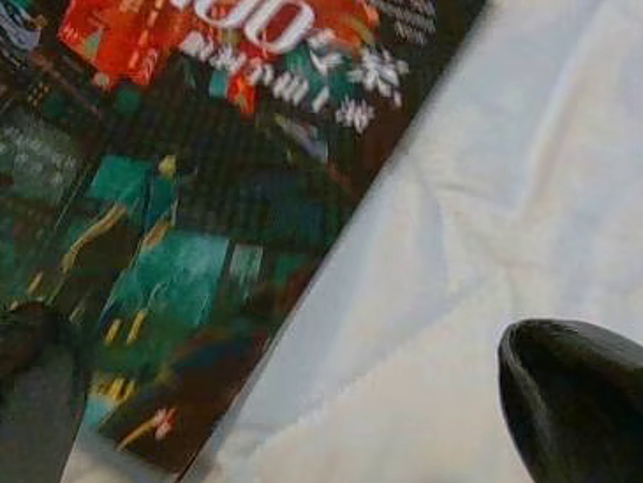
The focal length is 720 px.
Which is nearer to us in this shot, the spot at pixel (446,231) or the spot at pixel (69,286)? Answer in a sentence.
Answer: Pretty sure it's the spot at pixel (69,286).
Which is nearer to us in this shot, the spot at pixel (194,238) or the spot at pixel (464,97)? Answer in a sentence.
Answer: Pretty sure it's the spot at pixel (194,238).
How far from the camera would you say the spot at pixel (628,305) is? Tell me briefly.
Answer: Maybe 0.199 m.
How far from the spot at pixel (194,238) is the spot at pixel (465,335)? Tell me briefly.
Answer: roughly 0.075 m
